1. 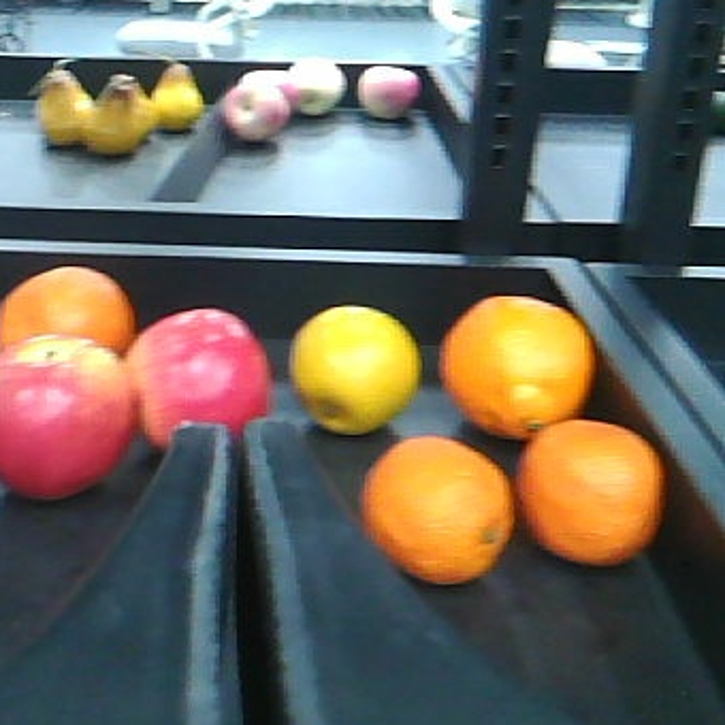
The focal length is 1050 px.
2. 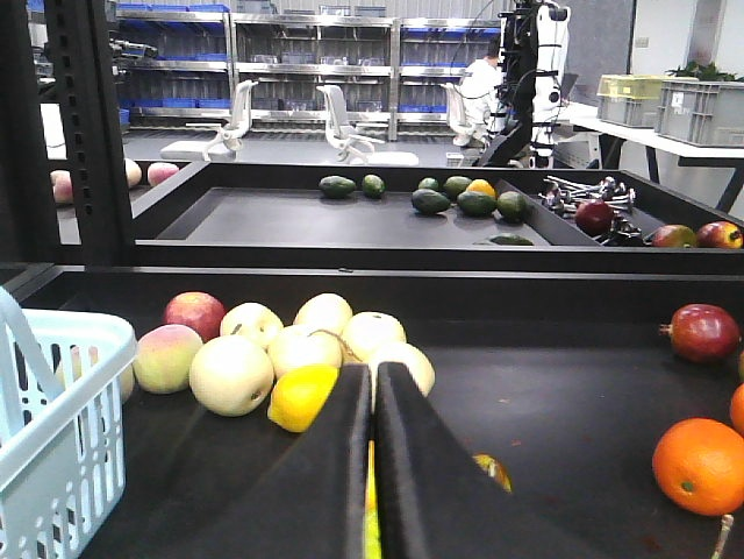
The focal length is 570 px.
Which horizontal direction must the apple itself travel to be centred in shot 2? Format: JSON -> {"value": "right"}
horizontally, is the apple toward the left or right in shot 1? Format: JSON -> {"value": "left"}
